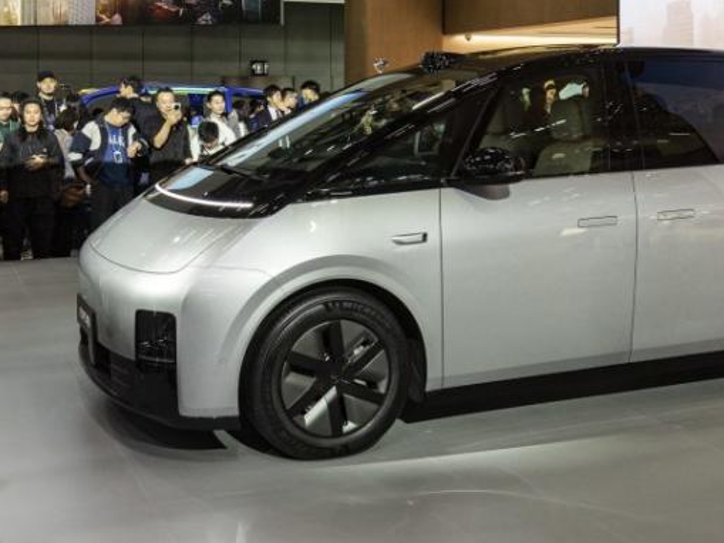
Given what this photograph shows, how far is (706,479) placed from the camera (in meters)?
3.71

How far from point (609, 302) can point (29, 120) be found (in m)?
5.99

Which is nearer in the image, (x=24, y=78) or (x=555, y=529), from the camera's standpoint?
(x=555, y=529)

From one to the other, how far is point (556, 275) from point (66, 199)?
5.95 meters

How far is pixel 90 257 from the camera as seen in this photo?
4.26 meters

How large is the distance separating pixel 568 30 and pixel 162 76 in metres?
8.19

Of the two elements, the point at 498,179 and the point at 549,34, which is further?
the point at 549,34

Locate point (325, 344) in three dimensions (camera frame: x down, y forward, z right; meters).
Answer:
(0.25, 3.84, -0.13)

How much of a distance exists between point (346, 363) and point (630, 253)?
3.97 ft

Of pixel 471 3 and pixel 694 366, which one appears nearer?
pixel 694 366

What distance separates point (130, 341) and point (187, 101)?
314 inches

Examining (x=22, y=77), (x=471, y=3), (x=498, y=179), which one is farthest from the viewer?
(x=22, y=77)

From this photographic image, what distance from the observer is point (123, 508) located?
3501mm

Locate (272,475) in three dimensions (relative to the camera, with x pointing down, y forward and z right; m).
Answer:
(0.69, 3.75, -0.30)

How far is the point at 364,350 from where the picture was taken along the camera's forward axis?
3861 mm

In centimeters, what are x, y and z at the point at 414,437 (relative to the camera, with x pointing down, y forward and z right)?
(62, 414, 20)

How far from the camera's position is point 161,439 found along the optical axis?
412 centimetres

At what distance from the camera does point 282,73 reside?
18.9 metres

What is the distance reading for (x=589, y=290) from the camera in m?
4.17

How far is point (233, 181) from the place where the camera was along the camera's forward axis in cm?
418

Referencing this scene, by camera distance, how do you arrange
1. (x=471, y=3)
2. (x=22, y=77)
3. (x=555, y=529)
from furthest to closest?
1. (x=22, y=77)
2. (x=471, y=3)
3. (x=555, y=529)

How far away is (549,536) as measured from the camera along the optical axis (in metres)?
3.26

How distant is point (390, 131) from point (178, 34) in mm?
14986
